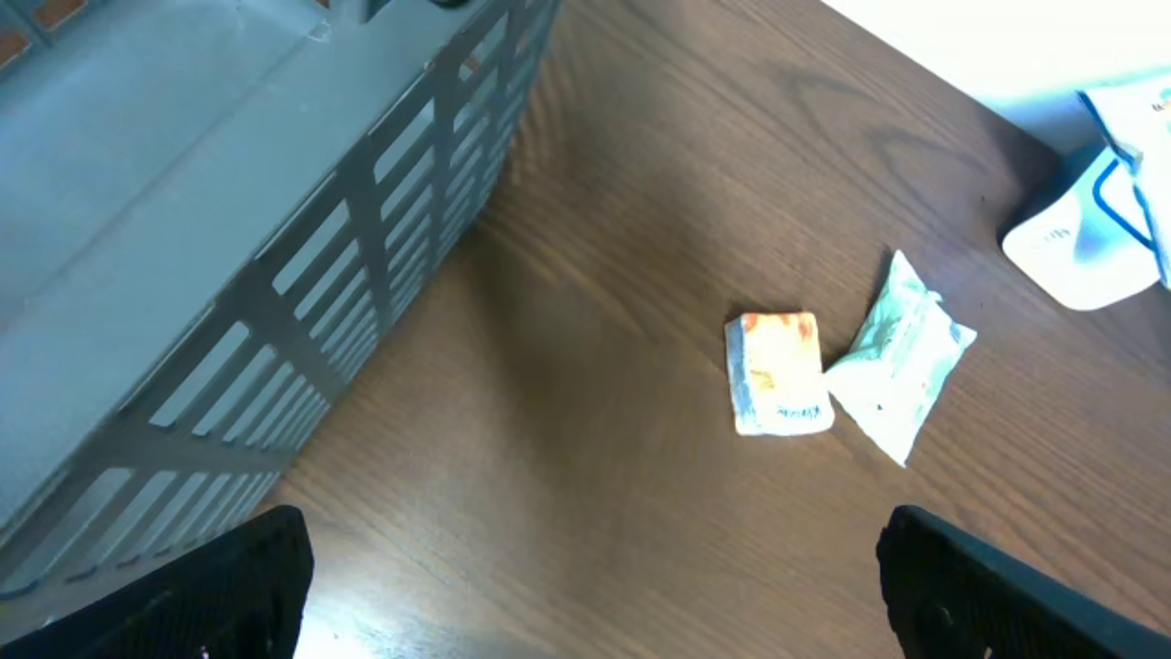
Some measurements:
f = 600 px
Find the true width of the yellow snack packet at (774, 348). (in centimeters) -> 5.6
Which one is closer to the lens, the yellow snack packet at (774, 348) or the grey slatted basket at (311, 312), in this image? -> grey slatted basket
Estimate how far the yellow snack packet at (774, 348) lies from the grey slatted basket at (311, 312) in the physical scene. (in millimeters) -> 276
